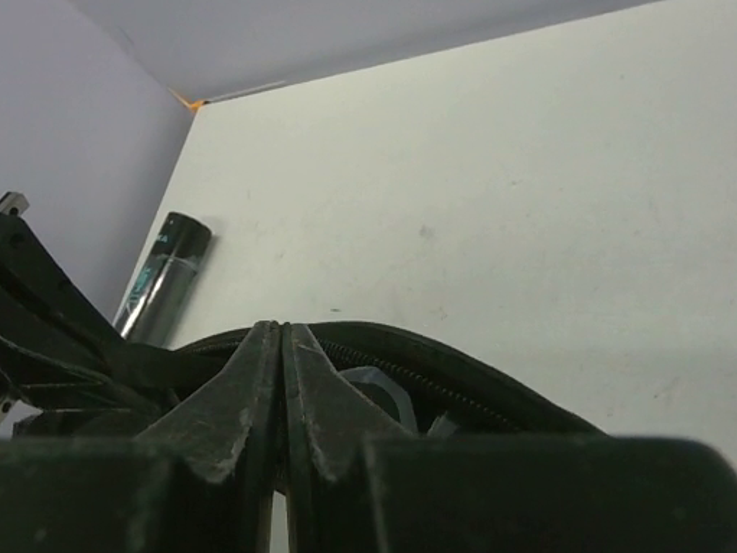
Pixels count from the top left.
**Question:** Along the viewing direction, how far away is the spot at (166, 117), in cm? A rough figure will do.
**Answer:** 98 centimeters.

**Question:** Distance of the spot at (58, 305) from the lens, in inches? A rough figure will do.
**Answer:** 11 inches.

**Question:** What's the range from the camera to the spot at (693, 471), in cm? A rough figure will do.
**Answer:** 4 centimeters.

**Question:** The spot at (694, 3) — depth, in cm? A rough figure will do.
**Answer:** 63 centimeters.

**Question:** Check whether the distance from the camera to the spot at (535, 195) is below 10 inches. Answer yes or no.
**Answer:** No.

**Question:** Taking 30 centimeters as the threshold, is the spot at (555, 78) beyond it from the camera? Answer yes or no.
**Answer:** Yes.

